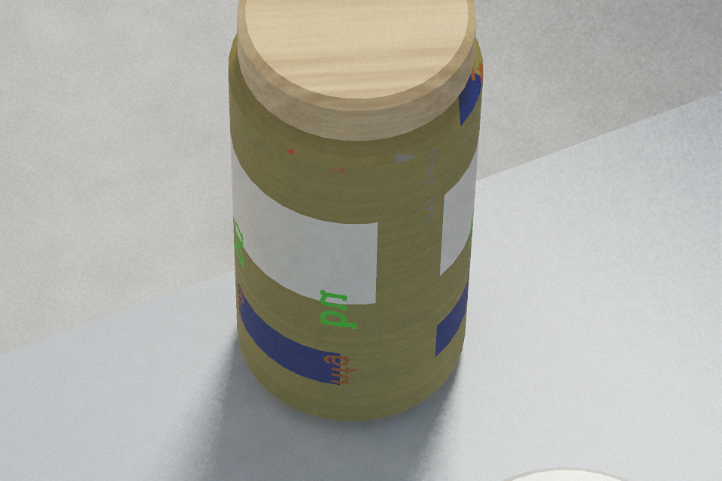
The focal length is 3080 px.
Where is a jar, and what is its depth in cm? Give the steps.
Location: (353, 197)
Edge pixels: (233, 210), (473, 210)
Apparent span = 473 - 233 = 240 px
Real span: about 5.9 cm
Depth = focal length * real span / apparent span = 3080 * 5.9 / 240 = 75.7 cm
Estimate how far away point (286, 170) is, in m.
0.72
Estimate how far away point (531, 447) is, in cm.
80.1
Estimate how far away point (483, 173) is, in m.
0.85
